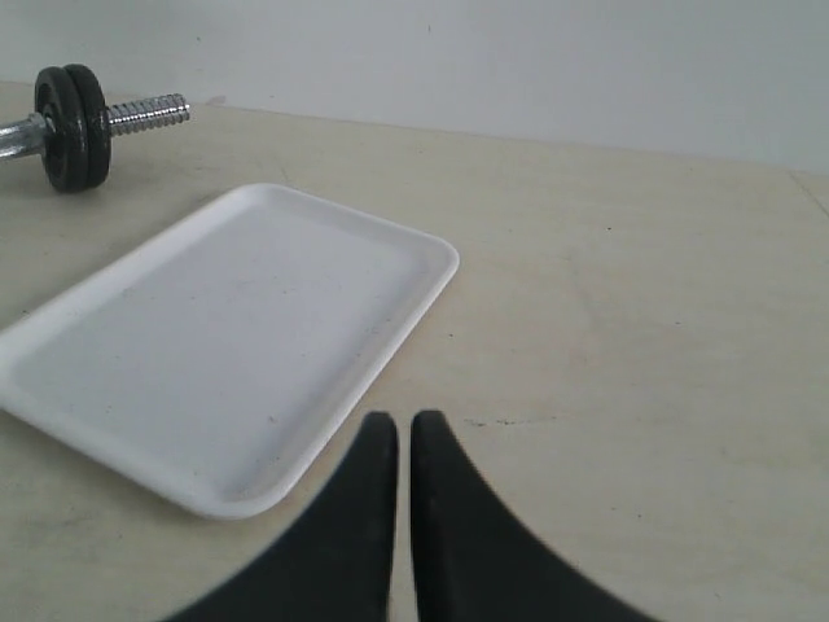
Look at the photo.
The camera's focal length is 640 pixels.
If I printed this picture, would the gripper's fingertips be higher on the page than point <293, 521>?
Yes.

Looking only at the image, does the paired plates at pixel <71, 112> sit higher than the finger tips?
Yes.

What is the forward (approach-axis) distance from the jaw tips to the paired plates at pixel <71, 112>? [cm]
Close to 36.5 cm.

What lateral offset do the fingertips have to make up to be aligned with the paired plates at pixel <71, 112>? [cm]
Best guess: 23.3 cm left.

